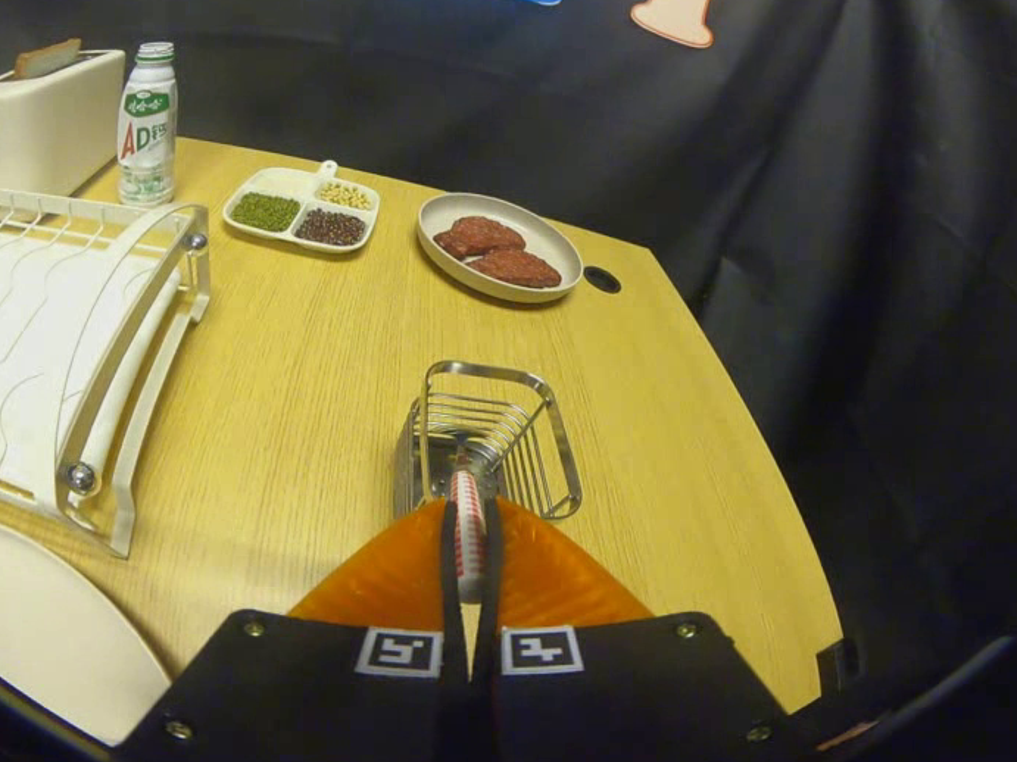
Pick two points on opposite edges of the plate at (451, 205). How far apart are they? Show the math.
Real span ≈ 19.4 cm
Opposite edges: (418, 219), (578, 278)
Apparent span = sqrt((578 - 418)^2 + (278 - 219)^2) = 171 px
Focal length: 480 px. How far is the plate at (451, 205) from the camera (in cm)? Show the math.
Distance from the camera = focal length * real span / apparent span = 480 * 19.4 / 171 = 54.5 cm
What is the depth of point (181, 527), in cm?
19.0
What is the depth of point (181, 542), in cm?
18.3
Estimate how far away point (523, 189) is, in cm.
81.8
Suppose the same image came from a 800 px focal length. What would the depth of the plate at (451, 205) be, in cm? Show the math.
Distance from the camera = focal length * real span / apparent span = 800 * 19.4 / 171 = 90.8 cm
